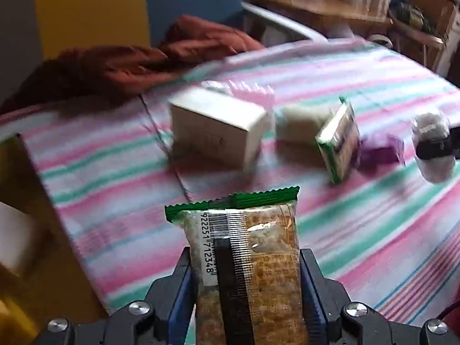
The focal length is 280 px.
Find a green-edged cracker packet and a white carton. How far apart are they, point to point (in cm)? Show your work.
Green-edged cracker packet: at (248, 301), depth: about 9.4 cm
White carton: at (216, 132), depth: about 28.4 cm
Difference across the image: about 9.8 cm
Depth difference = 28.4 - 9.4 = 19.0 cm
Distance = sqrt(difference across the image^2 + depth difference^2) = sqrt(9.8^2 + 19.0^2) = 21.4 cm
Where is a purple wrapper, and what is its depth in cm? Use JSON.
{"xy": [380, 150], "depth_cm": 30.4}
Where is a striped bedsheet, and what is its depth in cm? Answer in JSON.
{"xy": [362, 228], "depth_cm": 25.1}
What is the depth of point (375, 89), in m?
0.48
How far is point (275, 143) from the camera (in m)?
0.34
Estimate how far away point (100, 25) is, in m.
0.73
